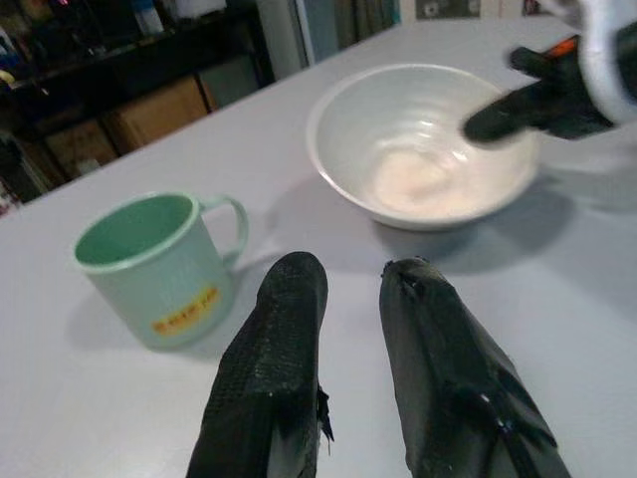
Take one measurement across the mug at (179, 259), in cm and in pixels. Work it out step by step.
True size ≈ 10.6 cm
Opposite edges: (130, 200), (225, 316)
Apparent size = √((225 − 130)² + (316 − 200)²) = 150 px
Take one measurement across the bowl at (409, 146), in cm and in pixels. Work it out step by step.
True size ≈ 16.0 cm
Opposite edges: (307, 146), (537, 146)
Apparent size = 537 − 307 = 230 px
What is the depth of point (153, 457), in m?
0.219
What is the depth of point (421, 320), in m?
0.070
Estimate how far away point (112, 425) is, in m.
0.239
